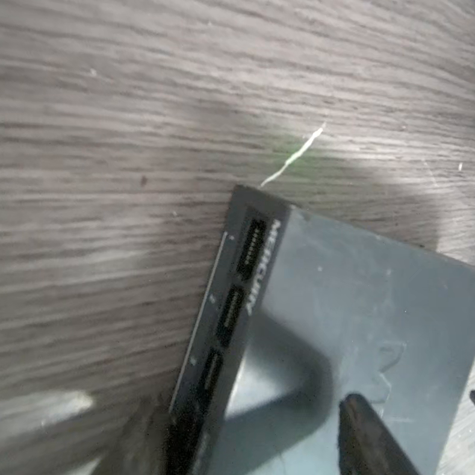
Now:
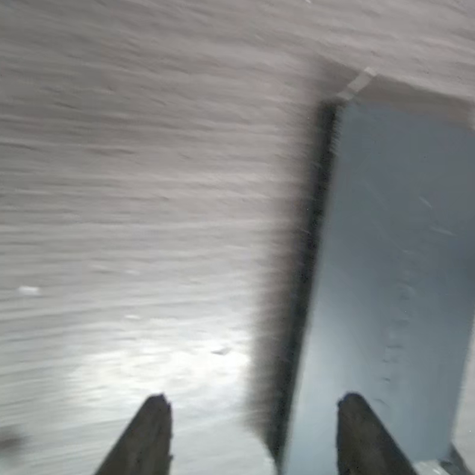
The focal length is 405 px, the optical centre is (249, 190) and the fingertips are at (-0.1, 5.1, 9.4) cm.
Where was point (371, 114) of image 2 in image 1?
[321, 237]
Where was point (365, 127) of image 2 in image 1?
[310, 261]
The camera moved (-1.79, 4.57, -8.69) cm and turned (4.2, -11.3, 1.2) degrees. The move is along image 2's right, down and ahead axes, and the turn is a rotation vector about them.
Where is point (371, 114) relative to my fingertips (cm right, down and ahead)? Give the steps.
Same point in image 1: (321, 237)
Lens distortion: small
Without the rotation = (321, 237) rotated by (-4.2, 11.3, -1.2) degrees = (410, 269)
Disparity in y = 269 - 114 = 155 px
Pixels from centre = 269 - 190 = 79 px
Depth = (focal length * move down - pixels from centre * move ahead) / disparity = (405 * 4.57 - 79 * (-8.69)) / 155 = (1850.85 - (-686.51)) / 155 = 2537.36 / 155 = 16.4 cm
Right of the camera ≈ 5.0 cm
Down from the camera ≈ -2.9 cm
From the fingertips = (right, down, depth) - fingertips = (5.0, -2.9, 16.4) - (-0.1, 5.1, 9.4) = (5.1, -8.0, 7.0) cm
Between the fingers? no
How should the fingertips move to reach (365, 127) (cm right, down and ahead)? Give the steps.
Same point in image 1: (310, 261)
Lens distortion: small
Without the rotation = (310, 261) rotated by (-4.2, 11.3, -1.2) degrees = (399, 294)
Disparity in y = 294 - 127 = 167 px
Pixels from centre = 294 - 190 = 104 px
Depth = (focal length * move down - pixels from centre * move ahead) / disparity = (405 * 4.57 - 104 * (-8.69)) / 167 = (1850.85 - (-903.76)) / 167 = 2754.61 / 167 = 16.5 cm
Right of the camera ≈ 4.7 cm
Down from the camera ≈ -2.4 cm
From the fingertips = (right, down, depth) - fingertips = (4.7, -2.4, 16.5) - (-0.1, 5.1, 9.4) = (4.8, -7.5, 7.1) cm
Between the fingers? no
